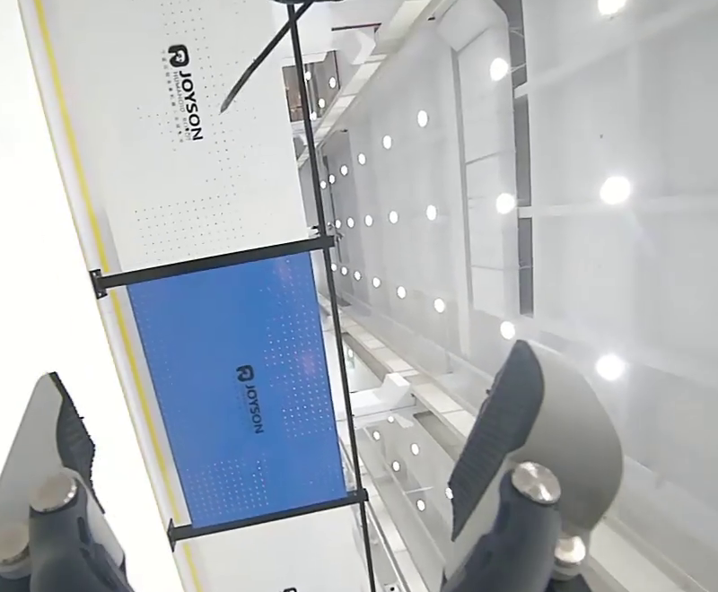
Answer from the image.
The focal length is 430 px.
1. Pixel 582,213 is it farther from camera than pixel 144,77? (Y/N)
Y
2. How much further away from here is pixel 564,281 than pixel 662,276? No need to be exact. Write numbers in words.
Three feet
3. dist pixel 582,213 to pixel 662,276? No need to be exact. Write numbers in words.
Three feet
4. how far away is pixel 348,491 from pixel 223,580
No need to be exact. Write numbers in words.
Three feet
5. Is pixel 348,491 at less than 14 feet from the camera? (Y/N)
Y
6. From where this photo was taken, how far away is pixel 223,580? No need to be exact. Write numbers in words.
Seven feet
7. Find the distance between pixel 104,179 and the camera. No need to be exact. Write numbers in words.
Five feet
8. What distance is there between pixel 104,179 and pixel 564,281? No need to be exact. Write numbers in words.
Sixteen feet
